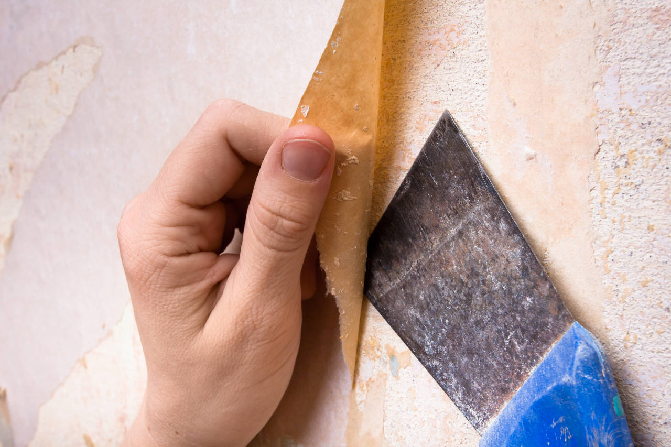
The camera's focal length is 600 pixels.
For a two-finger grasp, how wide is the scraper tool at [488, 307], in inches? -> 2.3 in, roughly.
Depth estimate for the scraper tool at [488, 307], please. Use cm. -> The depth is 22.7 cm.
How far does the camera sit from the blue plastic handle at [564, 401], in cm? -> Estimated at 20.1 cm.
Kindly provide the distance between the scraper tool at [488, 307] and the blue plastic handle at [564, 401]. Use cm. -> I get 4.2 cm.
